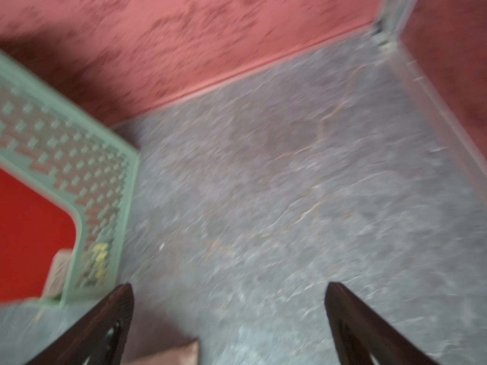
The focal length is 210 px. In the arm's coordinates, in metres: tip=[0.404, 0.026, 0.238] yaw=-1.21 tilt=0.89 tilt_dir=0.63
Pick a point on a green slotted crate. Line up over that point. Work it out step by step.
Green slotted crate: at (1, 111)
Going straight down, the gripper lands at: (276, 277)
Offset right in the image ≈ -0.262 m
Offset up in the image ≈ 0.159 m
Image right, in the arm's axes = (cos(yaw), sin(yaw)) = (cos(-1.21), sin(-1.21)) = (0.353, -0.936)
Image up, in the arm's axes = (-sin(yaw), cos(yaw)) = (0.936, 0.353)
Move = offset right × image right + offset up × image up = -0.262 × (0.353, -0.936) + 0.159 × (0.936, 0.353) = (0.056, 0.301) m
Goal = tip + move = (0.404, 0.026) + (0.056, 0.301) = (0.460, 0.327) m
Distance to move = √(0.056² + 0.301²) = 0.306 m
Lined up before moving (within 0.02 m)? 0.306 ≥ 0.02, so no
